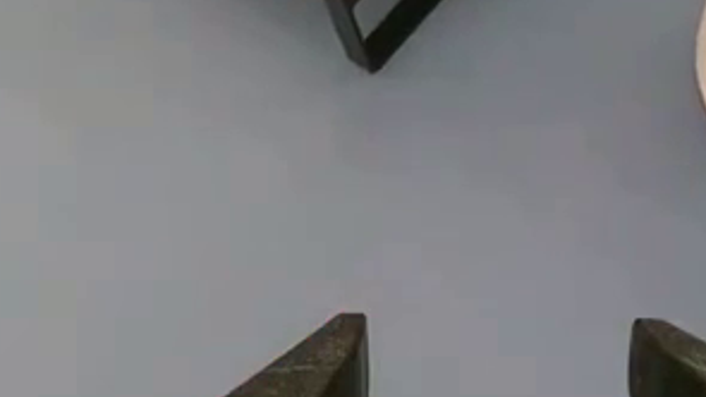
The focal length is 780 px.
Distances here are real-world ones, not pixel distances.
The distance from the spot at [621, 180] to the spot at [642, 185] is 0.6 centimeters.
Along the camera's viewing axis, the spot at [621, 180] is 22.4 centimeters out.
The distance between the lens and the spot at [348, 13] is 22.4 centimeters.
